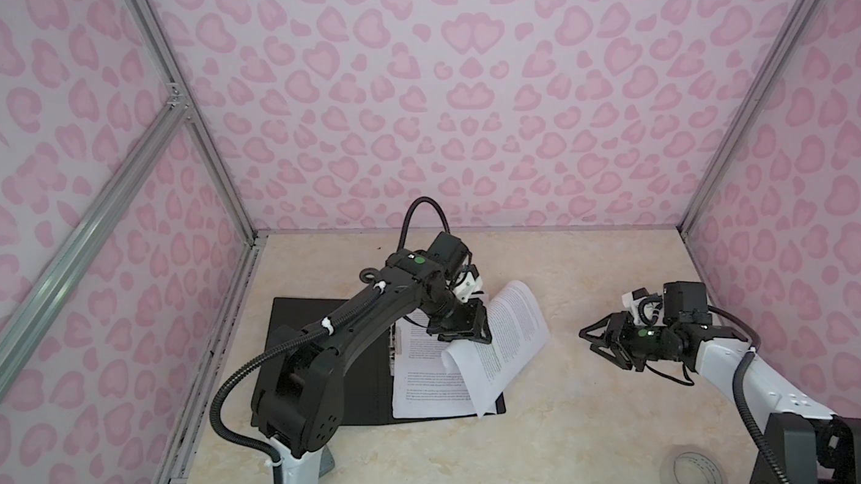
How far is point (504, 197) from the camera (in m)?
1.187
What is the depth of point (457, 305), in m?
0.773
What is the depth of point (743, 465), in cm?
85.1
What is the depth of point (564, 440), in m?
0.879
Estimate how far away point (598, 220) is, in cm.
125.7
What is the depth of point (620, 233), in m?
1.239
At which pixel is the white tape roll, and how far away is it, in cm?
(692, 474), 83.4 cm
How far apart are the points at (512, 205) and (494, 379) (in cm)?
52.6
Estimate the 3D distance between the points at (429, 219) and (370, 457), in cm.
62.6
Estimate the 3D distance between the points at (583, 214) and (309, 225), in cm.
74.2
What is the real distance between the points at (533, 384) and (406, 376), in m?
0.264
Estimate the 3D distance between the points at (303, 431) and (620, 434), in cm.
64.4
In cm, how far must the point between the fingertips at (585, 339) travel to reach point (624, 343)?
10.6
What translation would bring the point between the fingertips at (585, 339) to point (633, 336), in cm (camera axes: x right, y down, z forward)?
5.3, -2.0, -9.8
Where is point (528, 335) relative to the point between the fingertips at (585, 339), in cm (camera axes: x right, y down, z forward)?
-9.7, 0.2, 7.1
